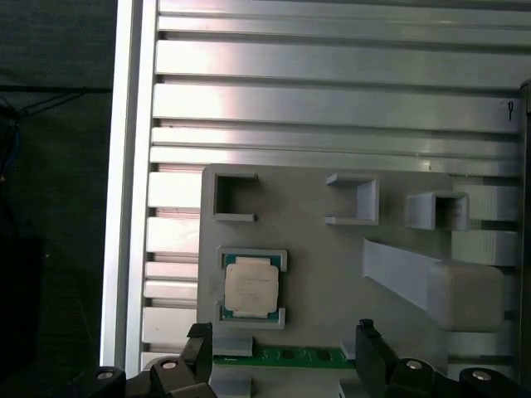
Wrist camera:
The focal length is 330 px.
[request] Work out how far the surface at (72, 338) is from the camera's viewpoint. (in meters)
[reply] 1.130
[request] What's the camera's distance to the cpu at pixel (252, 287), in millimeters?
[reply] 267
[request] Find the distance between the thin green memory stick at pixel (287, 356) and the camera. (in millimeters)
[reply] 266
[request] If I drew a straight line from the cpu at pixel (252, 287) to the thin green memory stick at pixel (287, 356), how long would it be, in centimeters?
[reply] 6.3
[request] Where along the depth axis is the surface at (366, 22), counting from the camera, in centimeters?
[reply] 29.6
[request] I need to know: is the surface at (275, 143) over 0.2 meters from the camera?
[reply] yes
